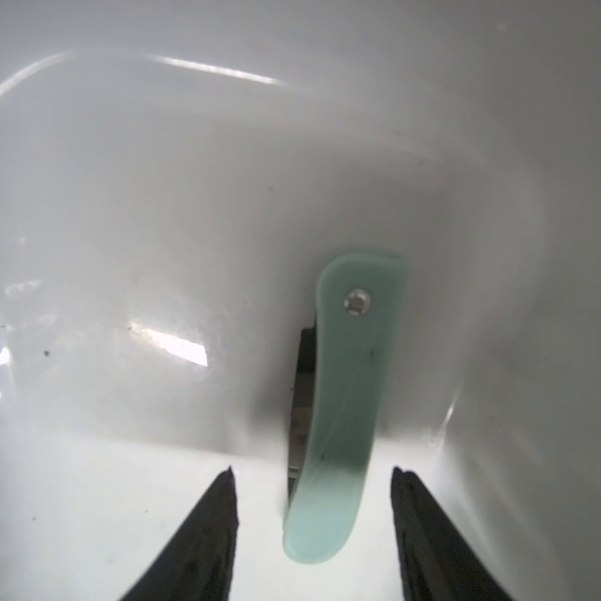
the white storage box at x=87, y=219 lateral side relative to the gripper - left
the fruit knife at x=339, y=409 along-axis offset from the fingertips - 0.7 cm
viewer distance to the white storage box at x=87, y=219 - 7.6 cm
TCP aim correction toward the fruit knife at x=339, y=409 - right by 0.4 cm, then up by 2.2 cm
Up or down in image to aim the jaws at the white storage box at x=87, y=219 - up
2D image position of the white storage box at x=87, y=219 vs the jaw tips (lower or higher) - higher
